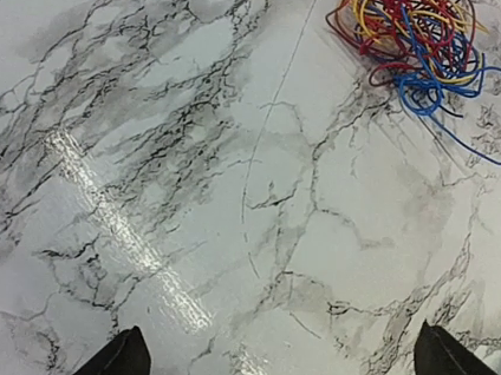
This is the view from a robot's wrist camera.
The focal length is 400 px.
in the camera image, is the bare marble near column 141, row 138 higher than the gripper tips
Yes
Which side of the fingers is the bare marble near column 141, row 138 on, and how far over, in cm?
Left 7.4cm
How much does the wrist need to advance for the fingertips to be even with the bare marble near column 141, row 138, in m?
0.126m
